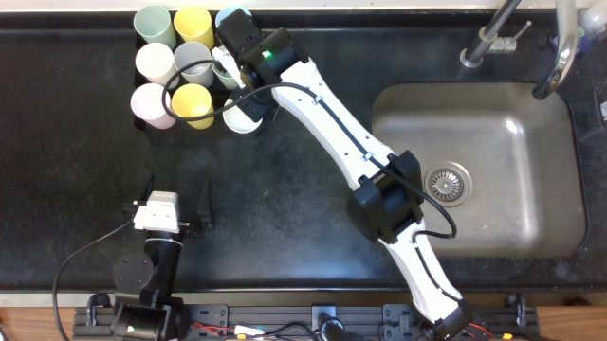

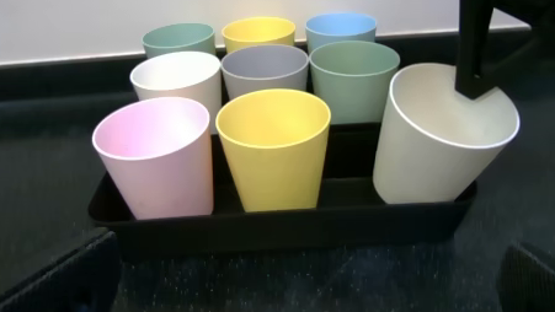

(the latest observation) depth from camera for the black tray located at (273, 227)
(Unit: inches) 10
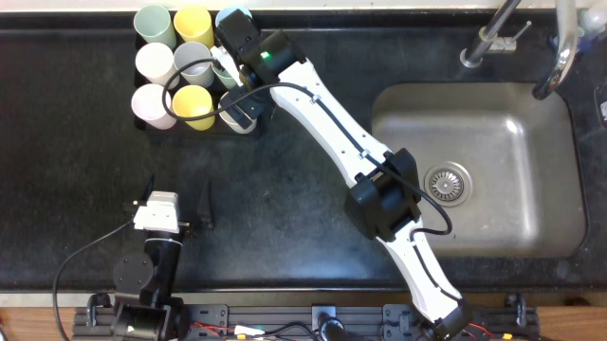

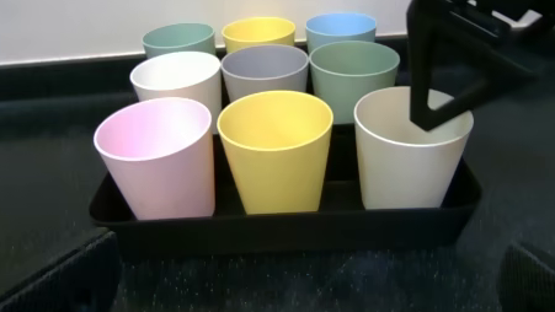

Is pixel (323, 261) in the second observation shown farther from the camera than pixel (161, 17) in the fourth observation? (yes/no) No.
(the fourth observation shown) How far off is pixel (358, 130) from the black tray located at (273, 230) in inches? 3
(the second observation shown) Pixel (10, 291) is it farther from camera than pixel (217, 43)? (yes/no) No.
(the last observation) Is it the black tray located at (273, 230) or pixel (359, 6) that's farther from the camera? pixel (359, 6)
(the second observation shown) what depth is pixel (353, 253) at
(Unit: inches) 11
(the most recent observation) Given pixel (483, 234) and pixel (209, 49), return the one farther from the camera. pixel (209, 49)
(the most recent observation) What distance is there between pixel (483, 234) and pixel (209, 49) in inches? 12
